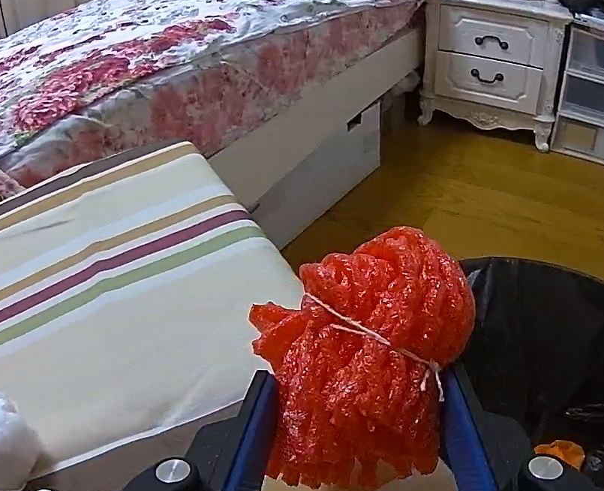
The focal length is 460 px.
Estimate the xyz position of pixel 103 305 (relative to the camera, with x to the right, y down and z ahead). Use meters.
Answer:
(-0.110, 0.031, 0.234)

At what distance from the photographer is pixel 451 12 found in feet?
4.795

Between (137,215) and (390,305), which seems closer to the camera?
(390,305)

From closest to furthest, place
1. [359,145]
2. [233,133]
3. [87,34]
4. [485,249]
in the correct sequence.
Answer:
[233,133], [87,34], [485,249], [359,145]

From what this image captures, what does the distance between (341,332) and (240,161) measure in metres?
0.853

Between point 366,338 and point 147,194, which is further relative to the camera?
point 147,194

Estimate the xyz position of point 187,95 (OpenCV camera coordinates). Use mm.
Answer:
(-198, -253, 739)

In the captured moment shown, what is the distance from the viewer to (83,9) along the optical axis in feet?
5.399

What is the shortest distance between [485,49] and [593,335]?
58.06 inches

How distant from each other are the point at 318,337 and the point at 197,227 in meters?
0.180

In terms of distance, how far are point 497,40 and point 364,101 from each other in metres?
0.591

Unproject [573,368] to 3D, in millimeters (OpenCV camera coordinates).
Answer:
(219, 99, 317)

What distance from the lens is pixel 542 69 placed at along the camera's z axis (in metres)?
1.407

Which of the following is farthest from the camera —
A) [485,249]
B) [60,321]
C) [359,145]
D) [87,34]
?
[359,145]

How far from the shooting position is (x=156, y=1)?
1.335m

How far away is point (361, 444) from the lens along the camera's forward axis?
101 mm

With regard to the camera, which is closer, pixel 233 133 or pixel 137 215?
pixel 137 215

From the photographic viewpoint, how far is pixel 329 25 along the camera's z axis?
3.408 feet

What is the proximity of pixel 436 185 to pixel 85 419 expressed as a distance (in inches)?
54.97

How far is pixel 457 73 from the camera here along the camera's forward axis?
158.5cm

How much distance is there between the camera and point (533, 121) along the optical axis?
5.050ft

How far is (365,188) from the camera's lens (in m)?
1.457

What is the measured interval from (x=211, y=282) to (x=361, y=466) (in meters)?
0.152
